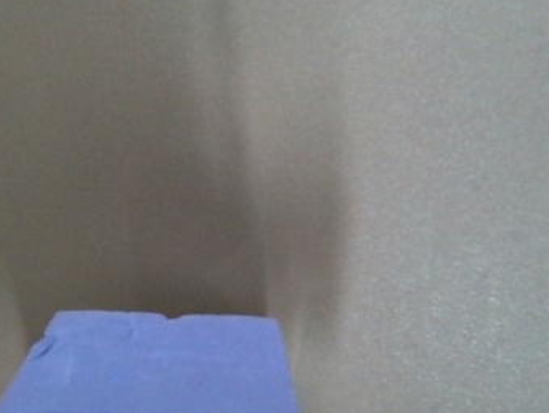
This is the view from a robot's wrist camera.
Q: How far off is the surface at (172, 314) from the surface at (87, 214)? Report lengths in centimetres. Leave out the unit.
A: 3.8
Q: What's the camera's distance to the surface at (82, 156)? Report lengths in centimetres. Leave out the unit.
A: 17.1
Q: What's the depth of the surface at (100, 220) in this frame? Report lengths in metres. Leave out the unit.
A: 0.174
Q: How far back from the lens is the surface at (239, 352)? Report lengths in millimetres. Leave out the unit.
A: 137
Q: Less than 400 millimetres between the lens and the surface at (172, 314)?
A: yes
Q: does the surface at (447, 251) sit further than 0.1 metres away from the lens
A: yes
